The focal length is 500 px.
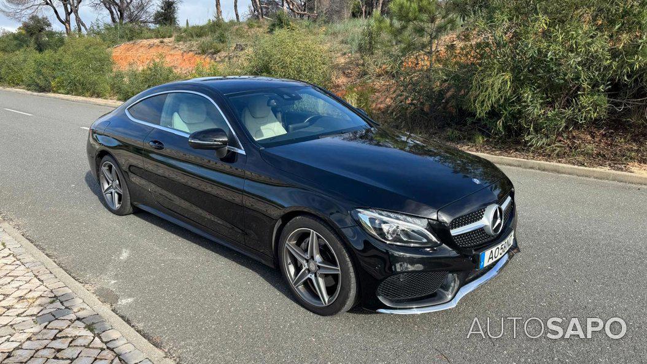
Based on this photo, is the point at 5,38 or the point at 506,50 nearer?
the point at 506,50

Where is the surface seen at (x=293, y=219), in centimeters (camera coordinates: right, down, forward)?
(-22, 27, 356)

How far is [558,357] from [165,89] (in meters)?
4.33

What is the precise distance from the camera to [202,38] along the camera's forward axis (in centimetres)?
3180

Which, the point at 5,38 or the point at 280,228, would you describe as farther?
the point at 5,38

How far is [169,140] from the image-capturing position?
189 inches

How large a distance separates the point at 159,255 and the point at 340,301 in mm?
2172

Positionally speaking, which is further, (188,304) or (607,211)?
(607,211)

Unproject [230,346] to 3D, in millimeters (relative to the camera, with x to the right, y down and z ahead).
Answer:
(-607, 1075, 3275)

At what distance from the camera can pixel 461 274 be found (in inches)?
128

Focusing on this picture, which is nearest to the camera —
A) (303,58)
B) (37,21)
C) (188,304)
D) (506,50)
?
(188,304)

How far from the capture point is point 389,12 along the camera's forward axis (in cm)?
1161

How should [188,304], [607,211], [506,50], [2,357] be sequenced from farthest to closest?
[506,50], [607,211], [188,304], [2,357]

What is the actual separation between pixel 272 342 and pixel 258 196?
110cm

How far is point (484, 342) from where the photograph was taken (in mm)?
3217

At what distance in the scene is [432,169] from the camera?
12.3ft

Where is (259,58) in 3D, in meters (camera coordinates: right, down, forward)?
(-1.99, -3.86, 15.70)

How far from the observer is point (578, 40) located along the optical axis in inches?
307

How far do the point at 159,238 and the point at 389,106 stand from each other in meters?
8.24

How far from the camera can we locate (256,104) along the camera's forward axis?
4531 millimetres

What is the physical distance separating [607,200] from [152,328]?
566 centimetres

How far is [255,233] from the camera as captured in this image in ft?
12.9

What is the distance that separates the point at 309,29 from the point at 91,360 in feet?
55.3
